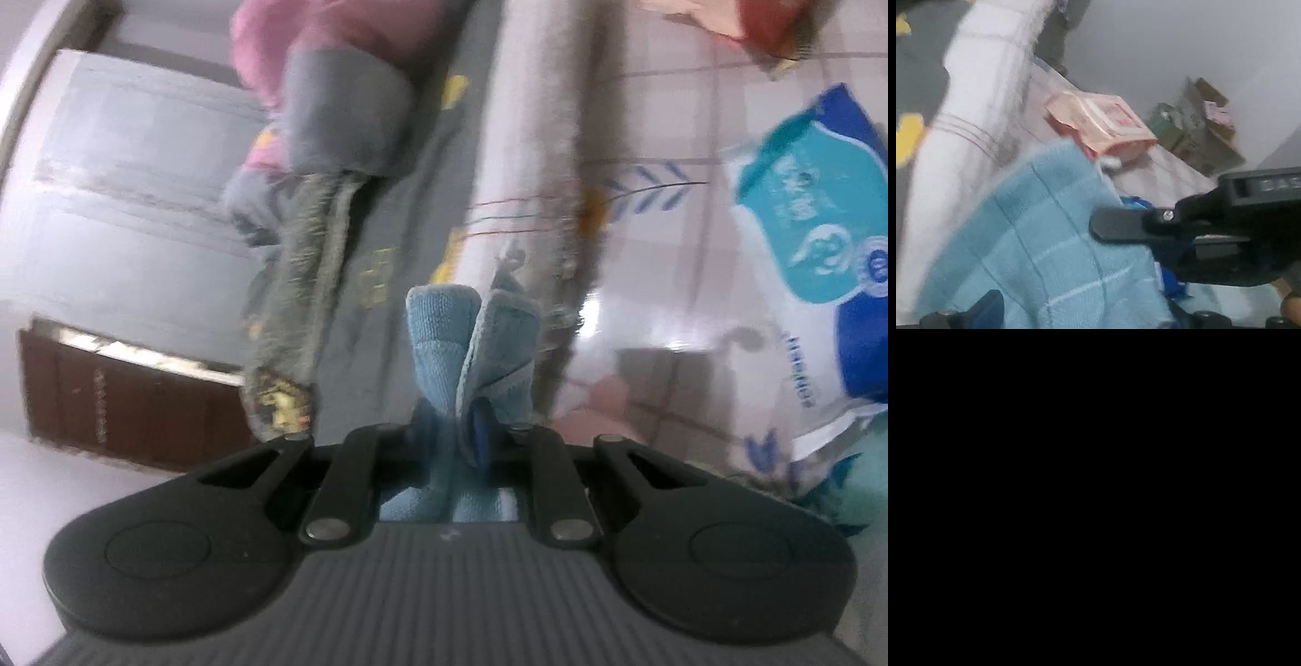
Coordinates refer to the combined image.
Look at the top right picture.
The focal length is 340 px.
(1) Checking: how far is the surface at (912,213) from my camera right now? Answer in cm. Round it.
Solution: 17 centimetres
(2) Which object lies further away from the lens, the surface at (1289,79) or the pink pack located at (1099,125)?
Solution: The surface at (1289,79)
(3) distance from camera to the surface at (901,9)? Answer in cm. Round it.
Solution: 39 centimetres
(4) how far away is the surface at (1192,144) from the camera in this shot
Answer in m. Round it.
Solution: 1.84 metres
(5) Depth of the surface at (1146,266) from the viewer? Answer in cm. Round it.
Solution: 16 centimetres
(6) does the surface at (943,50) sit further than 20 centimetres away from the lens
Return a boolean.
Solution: True
